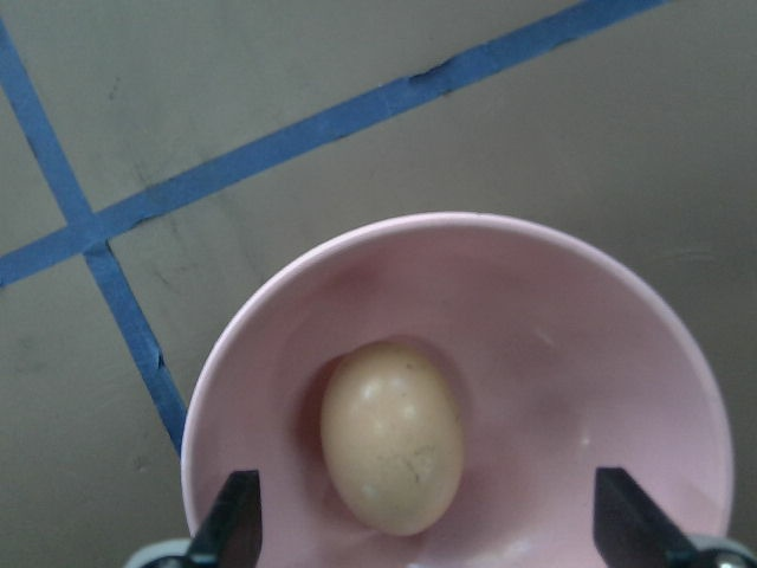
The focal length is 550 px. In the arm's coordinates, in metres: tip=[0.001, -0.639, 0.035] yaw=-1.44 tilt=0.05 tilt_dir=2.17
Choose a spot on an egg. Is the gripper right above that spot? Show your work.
Egg: at (390, 437)
Where the gripper would land: (424, 482)
Offset right in the picture: about -0.009 m
Offset up in the picture: about 0.014 m
Picture right, in the arm's axes = (cos(yaw), sin(yaw)) = (cos(-1.44), sin(-1.44)) = (0.130, -0.991)
Picture up, in the arm's axes = (-sin(yaw), cos(yaw)) = (0.991, 0.130)
Move = offset right * picture right + offset up * picture up = -0.009 * (0.130, -0.991) + 0.014 * (0.991, 0.130) = (0.013, 0.011) m
Target = tip + move = (0.001, -0.639) + (0.013, 0.011) = (0.014, -0.628) m
Length of the move = sqrt(0.013^2 + 0.011^2) = 0.017 m
Lined up (within 0.02 m)? 0.017 < 0.02, so yes
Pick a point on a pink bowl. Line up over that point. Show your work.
Pink bowl: at (568, 354)
Where the gripper would land: (424, 482)
Offset right in the picture: about 0.043 m
Offset up in the picture: about 0.037 m
Picture right, in the arm's axes = (cos(yaw), sin(yaw)) = (cos(-1.44), sin(-1.44)) = (0.130, -0.991)
Picture up, in the arm's axes = (-sin(yaw), cos(yaw)) = (0.991, 0.130)
Move = offset right * picture right + offset up * picture up = 0.043 * (0.130, -0.991) + 0.037 * (0.991, 0.130) = (0.042, -0.038) m
Target = tip + move = (0.001, -0.639) + (0.042, -0.038) = (0.043, -0.677) m
Length of the move = sqrt(0.042^2 + (-0.038)^2) = 0.057 m
Already lined up (within 0.02 m)? 0.057 >= 0.02, so no
